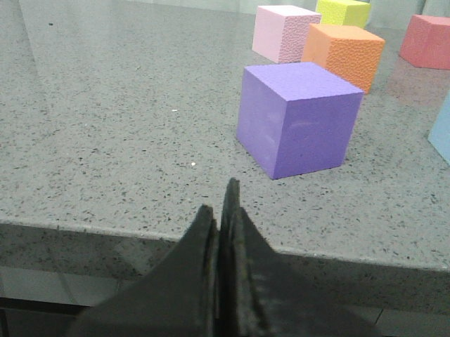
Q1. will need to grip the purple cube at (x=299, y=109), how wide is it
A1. 8.1 centimeters

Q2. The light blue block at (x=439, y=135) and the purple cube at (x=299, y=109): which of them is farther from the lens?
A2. The light blue block

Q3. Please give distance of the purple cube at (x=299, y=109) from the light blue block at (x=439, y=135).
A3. 15.3 centimeters

